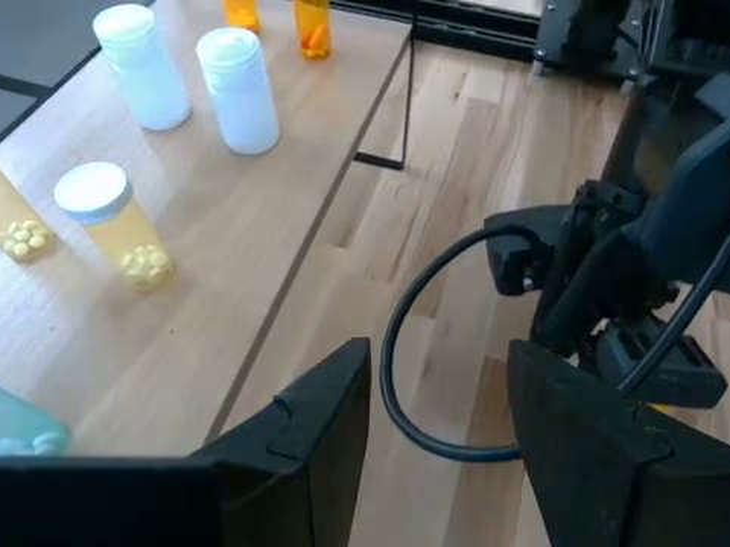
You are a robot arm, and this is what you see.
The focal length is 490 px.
**In the camera view, does sliding the orange bottle located at x=317, y=40 away from the white bottle located at x=134, y=28 mean moving it right or left?
A) left
B) right**
B) right

**If this photo were rotated 90 degrees counterclockwise, would the orange bottle located at x=317, y=40 be above or below the white bottle located at x=134, y=28?
A) below
B) above**
B) above

**Would the round cap located at x=93, y=190 have to move rightward in the picture to reach its centre?
A) yes
B) no**
A) yes

**Suppose a robot must pull the round cap located at x=93, y=190, not push it, so it ends up further off-centre in the image. Which side of the round cap located at x=93, y=190 should the gripper hold, right or left?
A) right
B) left**
B) left

